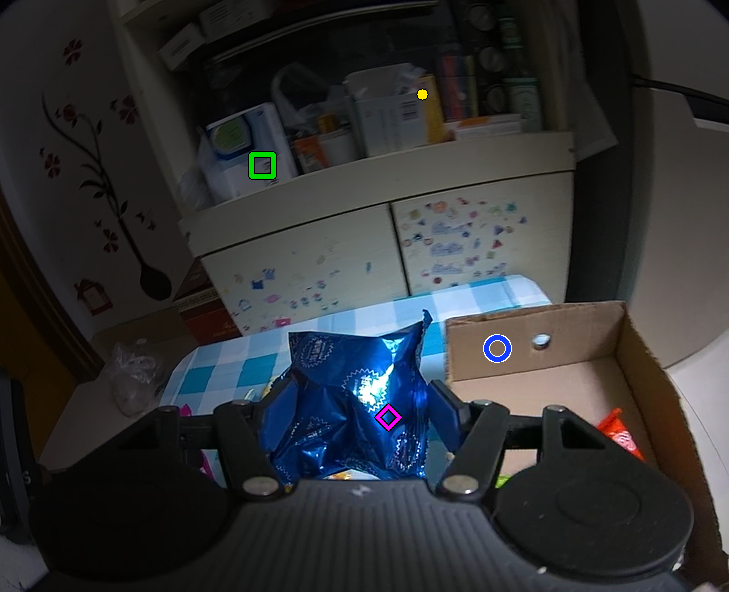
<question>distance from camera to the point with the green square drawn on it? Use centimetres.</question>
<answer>About 38.5cm.</answer>
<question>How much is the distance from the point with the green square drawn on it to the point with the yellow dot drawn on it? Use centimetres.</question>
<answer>About 21.0cm.</answer>
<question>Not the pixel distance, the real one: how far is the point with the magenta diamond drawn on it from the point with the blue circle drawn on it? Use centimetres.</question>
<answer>About 21.3cm.</answer>
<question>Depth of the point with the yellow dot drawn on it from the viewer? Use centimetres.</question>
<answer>About 30.8cm.</answer>
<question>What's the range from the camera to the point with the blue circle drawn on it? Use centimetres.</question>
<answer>About 30.0cm.</answer>
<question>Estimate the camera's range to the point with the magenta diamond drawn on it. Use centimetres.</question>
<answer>About 12.3cm.</answer>
